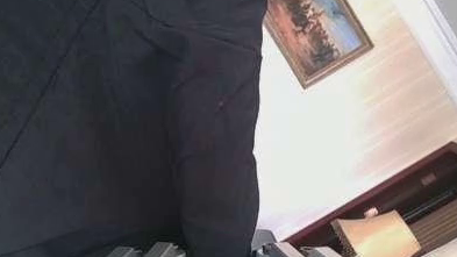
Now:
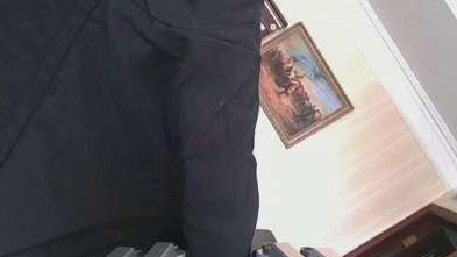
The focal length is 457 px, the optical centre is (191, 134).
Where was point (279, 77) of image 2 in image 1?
[296, 15]
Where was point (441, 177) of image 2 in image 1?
out of view
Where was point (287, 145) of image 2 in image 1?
[305, 86]
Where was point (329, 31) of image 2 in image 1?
out of view
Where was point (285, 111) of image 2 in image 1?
[303, 50]
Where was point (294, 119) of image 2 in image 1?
[312, 58]
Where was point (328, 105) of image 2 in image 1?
[347, 43]
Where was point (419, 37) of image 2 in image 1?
out of view
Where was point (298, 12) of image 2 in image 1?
out of view
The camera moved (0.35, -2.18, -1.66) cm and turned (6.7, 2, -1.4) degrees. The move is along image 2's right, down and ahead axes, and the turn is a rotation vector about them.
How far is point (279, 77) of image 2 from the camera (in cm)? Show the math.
In image 1: (296, 15)
Lens distortion: small
With the camera's turn undone = (296, 15) rotated by (-6.7, -2, 1.4) degrees = (279, 74)
Shift in y = 74 − 77 = -3 px, too small to triangulate
Depth ≈ 363.6 cm
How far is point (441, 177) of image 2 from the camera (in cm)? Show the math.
In image 1: out of view, so can't triangulate
Depth ≈ 360.0 cm
